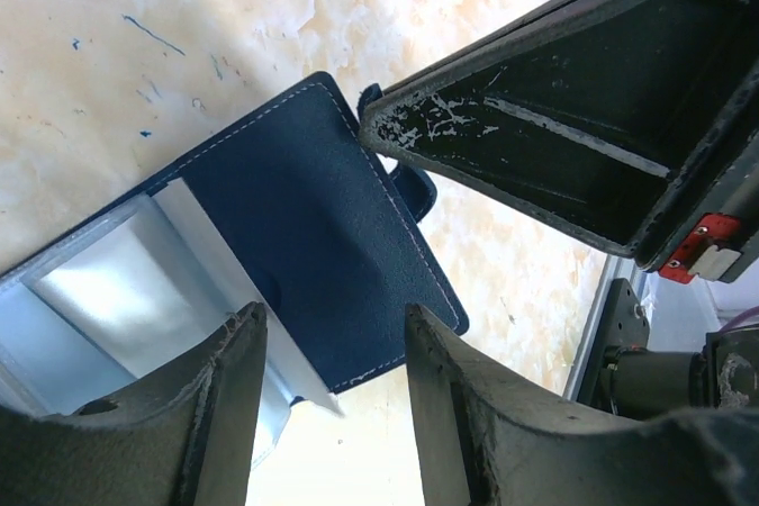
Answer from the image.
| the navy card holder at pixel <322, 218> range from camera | 0.154m |
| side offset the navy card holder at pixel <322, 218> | 0.004m left |
